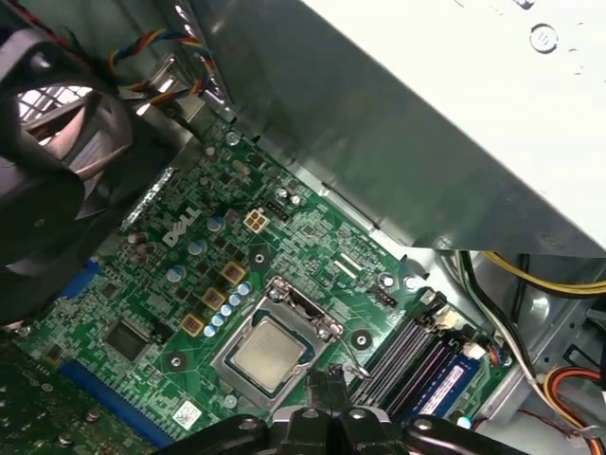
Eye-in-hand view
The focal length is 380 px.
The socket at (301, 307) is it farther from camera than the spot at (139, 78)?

Yep.

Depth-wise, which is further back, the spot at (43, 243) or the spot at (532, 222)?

The spot at (43, 243).

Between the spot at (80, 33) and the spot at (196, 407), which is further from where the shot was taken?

The spot at (196, 407).

